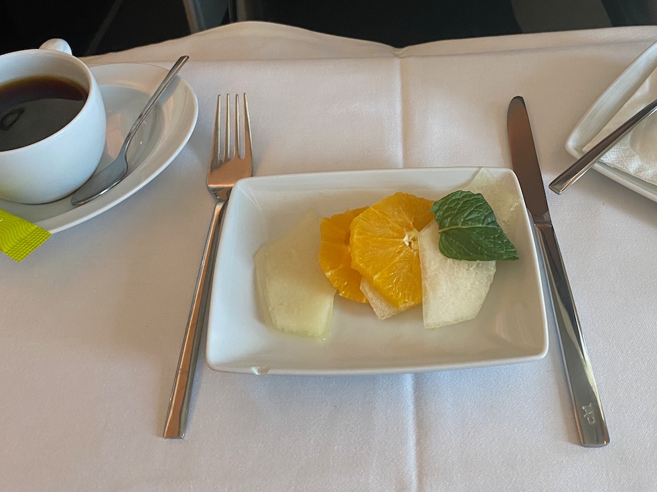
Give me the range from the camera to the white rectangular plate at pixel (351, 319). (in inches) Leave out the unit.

16.7

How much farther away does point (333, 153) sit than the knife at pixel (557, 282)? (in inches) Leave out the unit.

2.9

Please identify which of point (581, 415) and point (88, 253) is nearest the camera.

point (581, 415)

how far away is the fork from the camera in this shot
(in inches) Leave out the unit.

17.1

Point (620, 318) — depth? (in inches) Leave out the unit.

16.8

